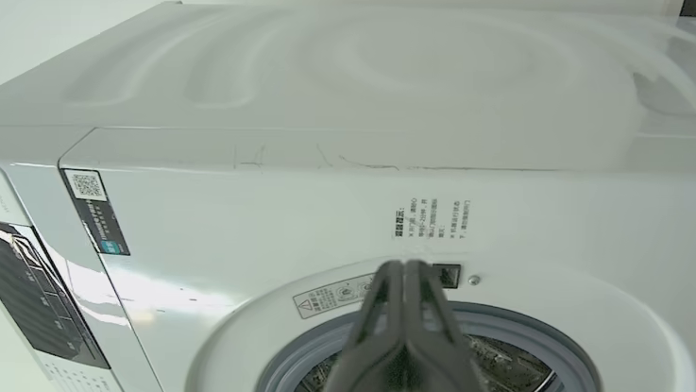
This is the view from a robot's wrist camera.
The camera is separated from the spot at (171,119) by 34.7cm.
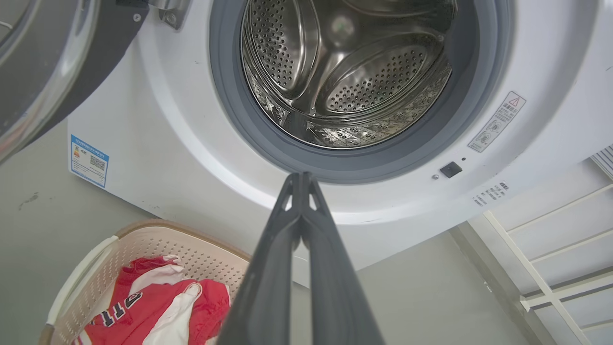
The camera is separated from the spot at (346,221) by 42.7cm.
